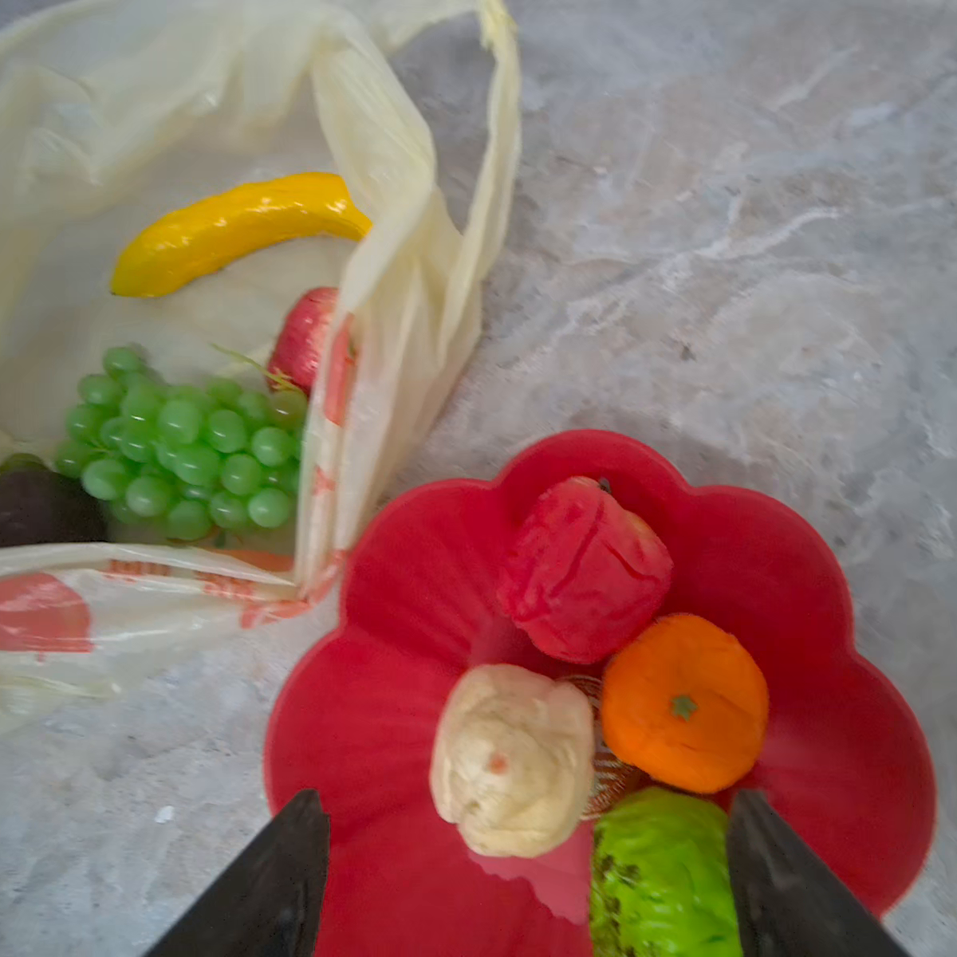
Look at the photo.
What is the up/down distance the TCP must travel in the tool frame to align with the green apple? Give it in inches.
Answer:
Just 4 inches down.
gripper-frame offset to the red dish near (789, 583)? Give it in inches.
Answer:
The gripper should go 4 inches right, 2 inches down and 5 inches forward.
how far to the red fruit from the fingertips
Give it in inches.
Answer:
The red fruit is 5 inches away.
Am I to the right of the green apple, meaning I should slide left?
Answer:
no
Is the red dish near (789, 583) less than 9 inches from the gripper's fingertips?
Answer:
yes
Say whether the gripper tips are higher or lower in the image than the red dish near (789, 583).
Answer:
In the image, the gripper tips appear lower than the red dish near (789, 583).
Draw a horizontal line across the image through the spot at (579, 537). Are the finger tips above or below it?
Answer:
In the image, the finger tips are below the spot at (579, 537).
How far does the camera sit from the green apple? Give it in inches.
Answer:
Its depth is about 7 inches.
